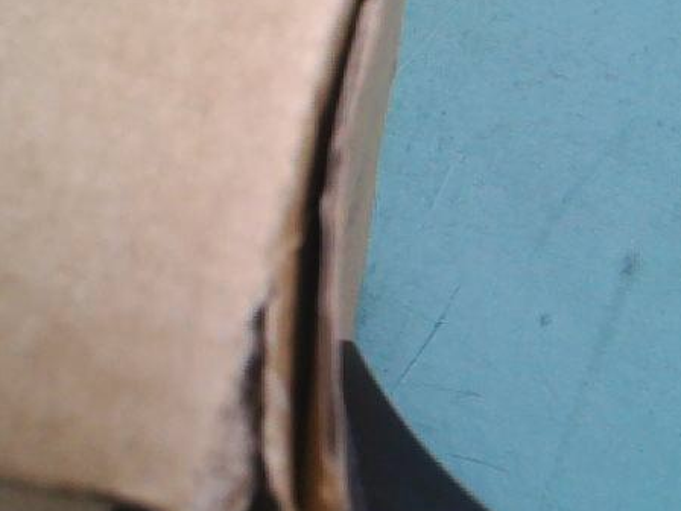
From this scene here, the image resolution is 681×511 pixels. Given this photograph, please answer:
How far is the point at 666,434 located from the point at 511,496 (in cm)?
5.8

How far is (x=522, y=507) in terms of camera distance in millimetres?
263

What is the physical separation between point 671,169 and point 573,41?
0.063 m

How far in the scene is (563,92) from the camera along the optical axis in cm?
30.1

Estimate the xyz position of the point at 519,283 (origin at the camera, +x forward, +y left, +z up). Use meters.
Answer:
(0.282, -0.065, -0.010)

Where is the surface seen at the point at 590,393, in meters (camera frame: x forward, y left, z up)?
(0.274, -0.086, -0.047)

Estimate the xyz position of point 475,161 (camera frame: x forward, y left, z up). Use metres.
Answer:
(0.293, -0.052, 0.036)

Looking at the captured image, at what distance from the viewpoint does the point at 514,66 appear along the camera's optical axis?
0.303 metres

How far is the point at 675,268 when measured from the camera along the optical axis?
286 mm

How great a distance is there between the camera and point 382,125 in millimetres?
291

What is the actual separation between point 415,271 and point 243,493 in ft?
0.679

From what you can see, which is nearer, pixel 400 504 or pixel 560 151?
pixel 400 504

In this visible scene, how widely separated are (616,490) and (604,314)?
0.193ft

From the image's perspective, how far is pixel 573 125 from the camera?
0.977ft

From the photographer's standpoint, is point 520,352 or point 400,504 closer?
point 400,504

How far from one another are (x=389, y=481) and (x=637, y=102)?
0.259m

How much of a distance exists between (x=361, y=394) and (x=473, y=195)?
0.198 metres

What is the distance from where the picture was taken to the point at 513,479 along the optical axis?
265 mm

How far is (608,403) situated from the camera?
273 millimetres

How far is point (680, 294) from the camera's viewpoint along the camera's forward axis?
0.930ft

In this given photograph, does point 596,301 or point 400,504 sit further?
point 596,301
